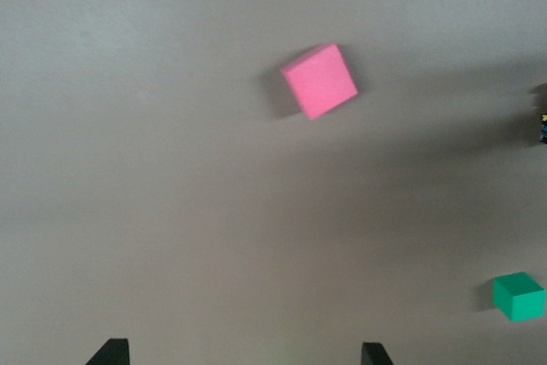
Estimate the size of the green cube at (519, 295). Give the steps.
Physical size ≈ 7.3 cm
Edges: (519, 272), (519, 320)
Apparent size = 320 - 272 = 48 px
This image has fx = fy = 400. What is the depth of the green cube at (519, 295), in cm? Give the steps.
Distance from the camera = focal length × physical size / apparent size = 400 × 7.3 / 48 = 60.8 cm
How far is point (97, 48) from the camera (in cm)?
45.2
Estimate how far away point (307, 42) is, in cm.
46.4
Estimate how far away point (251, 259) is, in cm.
58.0
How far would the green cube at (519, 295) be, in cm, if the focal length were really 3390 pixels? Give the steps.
Distance from the camera = focal length × physical size / apparent size = 3390 × 7.3 / 48 = 515.6 cm
